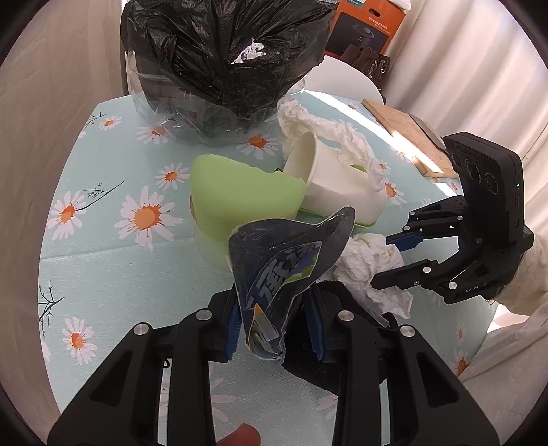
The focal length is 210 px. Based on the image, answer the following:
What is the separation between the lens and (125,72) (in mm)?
746

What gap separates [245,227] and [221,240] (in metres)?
0.032

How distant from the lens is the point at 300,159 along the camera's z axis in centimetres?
17.4

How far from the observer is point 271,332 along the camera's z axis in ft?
0.282

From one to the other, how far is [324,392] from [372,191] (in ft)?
0.568

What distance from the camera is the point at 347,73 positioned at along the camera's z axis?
0.444 metres

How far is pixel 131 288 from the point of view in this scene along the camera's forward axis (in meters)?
0.133

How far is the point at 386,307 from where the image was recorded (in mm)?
155

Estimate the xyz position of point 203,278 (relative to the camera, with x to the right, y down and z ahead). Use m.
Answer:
(-0.055, 0.043, 0.155)

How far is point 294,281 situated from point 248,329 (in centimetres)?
3.1

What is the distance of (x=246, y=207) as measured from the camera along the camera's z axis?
0.323 feet

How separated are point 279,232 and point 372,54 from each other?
1.114 m

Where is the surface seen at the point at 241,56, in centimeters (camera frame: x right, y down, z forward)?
(-2.5, -13.0, 12.6)

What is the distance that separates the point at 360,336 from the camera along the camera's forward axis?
62 mm

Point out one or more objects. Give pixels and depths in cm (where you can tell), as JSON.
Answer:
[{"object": "daisy tablecloth", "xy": [113, 260], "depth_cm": 13.9}, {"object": "crumpled snack wrapper", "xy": [284, 268], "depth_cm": 8.8}, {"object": "orange box", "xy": [366, 31]}, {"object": "black bag", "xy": [223, 65], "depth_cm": 12.8}, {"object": "wooden board", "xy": [411, 134], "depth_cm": 39.7}, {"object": "tissue", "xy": [370, 270], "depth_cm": 16.1}]

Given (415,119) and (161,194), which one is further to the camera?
(415,119)

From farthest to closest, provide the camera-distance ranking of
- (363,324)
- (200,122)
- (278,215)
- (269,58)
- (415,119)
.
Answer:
(415,119)
(200,122)
(269,58)
(278,215)
(363,324)

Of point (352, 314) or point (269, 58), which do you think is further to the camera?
point (269, 58)
